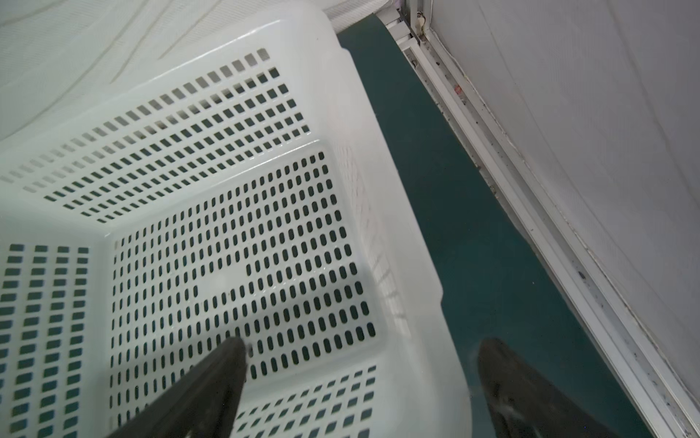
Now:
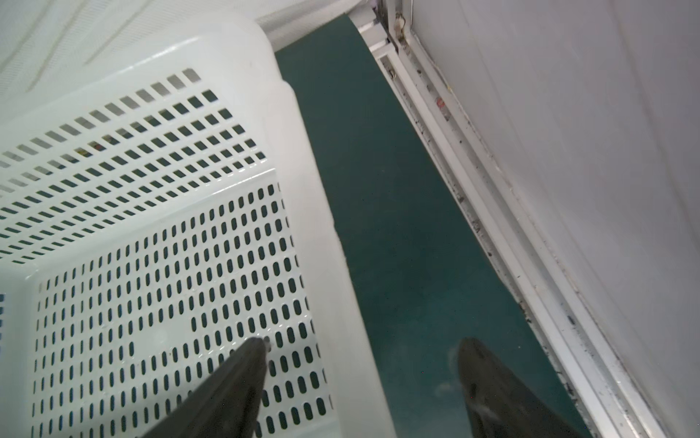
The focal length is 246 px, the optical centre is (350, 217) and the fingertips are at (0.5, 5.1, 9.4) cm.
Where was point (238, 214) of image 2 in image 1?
[285, 180]
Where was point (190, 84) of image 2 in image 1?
[260, 62]
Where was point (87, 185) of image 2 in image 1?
[160, 153]
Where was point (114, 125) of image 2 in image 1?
[192, 99]
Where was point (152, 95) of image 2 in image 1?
[231, 71]
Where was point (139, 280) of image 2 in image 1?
[200, 235]
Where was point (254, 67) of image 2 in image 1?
[319, 43]
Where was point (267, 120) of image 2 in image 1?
[327, 88]
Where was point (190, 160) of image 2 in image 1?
[250, 130]
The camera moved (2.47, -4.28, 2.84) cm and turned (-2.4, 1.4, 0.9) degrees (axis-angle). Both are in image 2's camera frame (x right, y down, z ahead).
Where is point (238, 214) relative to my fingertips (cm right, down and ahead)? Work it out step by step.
Same point in image 1: (285, 180)
Lens distortion: small
With the camera's turn undone = (285, 180) rotated by (2.4, -1.4, -0.9) degrees = (277, 170)
Disparity in y = 170 - 214 = -44 px
Pixels from centre = 170 - 217 = -47 px
Depth = (focal length · move down - pixels from centre · move ahead) / disparity = (246 · (-4.28) - (-47) · 2.84) / (-44) = (-1052.88 - (-133.48)) / (-44) = -919.4 / (-44) = 20.9 cm
Right of the camera = (x - centre x) · depth / focal length = (238 - 350) · 20.9 / 246 = -9.5 cm
Down from the camera = (y - centre y) · depth / focal length = (214 - 217) · 20.9 / 246 = -0.3 cm
From the fingertips = (right, down, depth) - fingertips = (-9.5, -0.3, 20.9) - (0.5, 5.1, 9.4) = (-10.0, -5.4, 11.5) cm
Between the fingers? no
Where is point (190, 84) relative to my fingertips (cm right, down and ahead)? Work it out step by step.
Same point in image 1: (260, 62)
Lens distortion: small
With the camera's turn undone = (260, 62) rotated by (2.4, -1.4, -0.9) degrees = (248, 47)
Disparity in x = 248 - 190 = 58 px
Pixels from centre = 248 - 350 = -102 px
Depth = (focal length · move right - pixels from centre · move ahead) / disparity = (246 · 2.47 - (-102) · 2.84) / 58 = (607.62 - (-289.68)) / 58 = 897.3 / 58 = 15.5 cm
Right of the camera ≈ -10.2 cm
Down from the camera ≈ -7.8 cm
From the fingertips = (right, down, depth) - fingertips = (-10.2, -7.8, 15.5) - (0.5, 5.1, 9.4) = (-10.7, -12.9, 6.1) cm
Between the fingers? no
